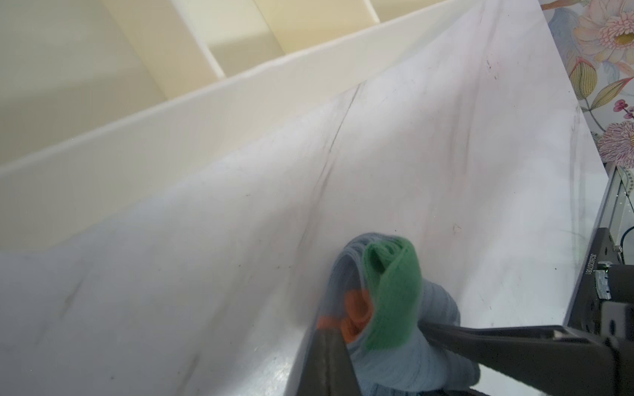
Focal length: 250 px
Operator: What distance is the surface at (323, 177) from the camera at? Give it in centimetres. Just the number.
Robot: 15.8
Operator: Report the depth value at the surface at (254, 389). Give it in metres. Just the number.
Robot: 0.120
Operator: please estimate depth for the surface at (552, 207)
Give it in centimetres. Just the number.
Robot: 30.8
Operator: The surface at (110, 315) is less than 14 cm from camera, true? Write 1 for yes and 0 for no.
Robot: 1
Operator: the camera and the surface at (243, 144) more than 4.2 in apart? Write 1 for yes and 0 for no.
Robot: 1
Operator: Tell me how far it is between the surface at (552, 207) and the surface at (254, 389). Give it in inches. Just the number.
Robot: 15.3
